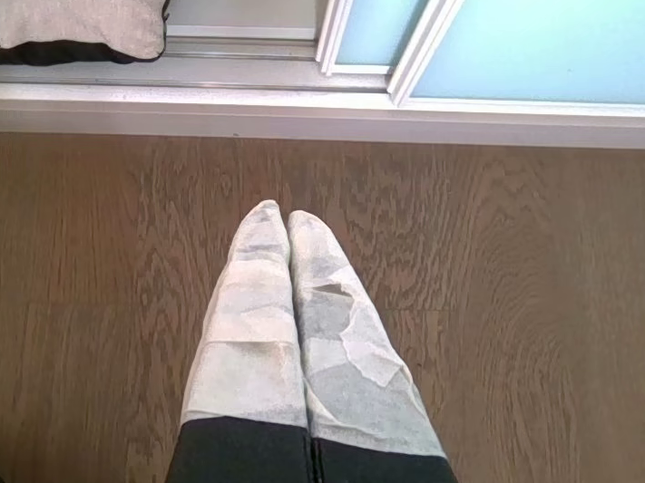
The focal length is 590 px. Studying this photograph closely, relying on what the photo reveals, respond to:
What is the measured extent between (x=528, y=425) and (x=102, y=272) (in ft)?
1.853

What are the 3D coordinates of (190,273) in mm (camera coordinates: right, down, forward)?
(-169, 41, 732)

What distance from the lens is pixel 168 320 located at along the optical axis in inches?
27.97

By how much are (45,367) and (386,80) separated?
0.553m

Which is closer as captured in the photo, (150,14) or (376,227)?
(150,14)

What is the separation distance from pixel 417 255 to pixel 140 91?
0.412 m

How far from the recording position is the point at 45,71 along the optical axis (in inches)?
26.73

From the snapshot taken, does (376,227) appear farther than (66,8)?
Yes

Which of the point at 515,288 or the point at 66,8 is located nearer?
the point at 66,8

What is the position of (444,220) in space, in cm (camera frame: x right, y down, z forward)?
(15.5, -2.7, 80.8)

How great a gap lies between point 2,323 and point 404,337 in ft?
1.650

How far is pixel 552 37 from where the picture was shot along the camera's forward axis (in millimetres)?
649

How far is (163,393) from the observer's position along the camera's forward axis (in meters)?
0.685

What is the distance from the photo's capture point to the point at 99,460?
2.135 ft

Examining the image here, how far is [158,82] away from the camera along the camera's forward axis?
0.713 m

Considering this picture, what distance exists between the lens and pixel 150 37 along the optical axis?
58.2 centimetres

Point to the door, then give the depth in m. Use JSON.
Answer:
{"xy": [608, 11], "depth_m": 0.615}

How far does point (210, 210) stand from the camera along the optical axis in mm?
759
